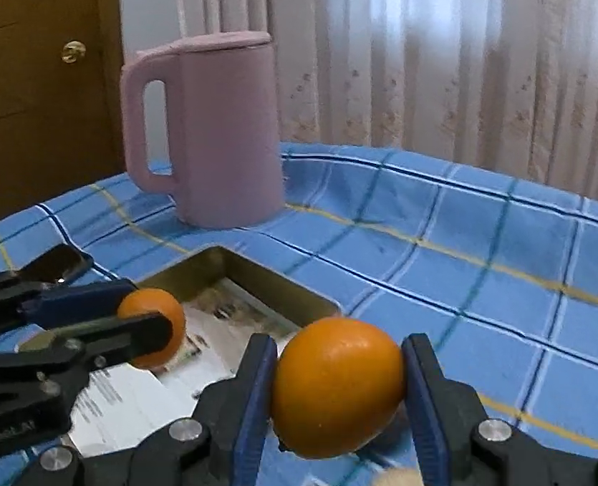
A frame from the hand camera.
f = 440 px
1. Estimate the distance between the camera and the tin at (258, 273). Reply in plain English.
Estimated at 35.4 cm.
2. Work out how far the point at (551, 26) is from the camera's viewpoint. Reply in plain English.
It's about 117.4 cm away.
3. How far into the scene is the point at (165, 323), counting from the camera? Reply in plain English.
Somewhere near 18.5 cm.
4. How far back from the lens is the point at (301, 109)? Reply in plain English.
110.5 cm from the camera.
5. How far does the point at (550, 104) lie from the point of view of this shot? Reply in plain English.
Looks like 129.1 cm.
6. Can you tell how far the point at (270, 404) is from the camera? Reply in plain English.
10.6 cm, roughly.
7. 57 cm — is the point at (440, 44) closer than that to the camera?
No
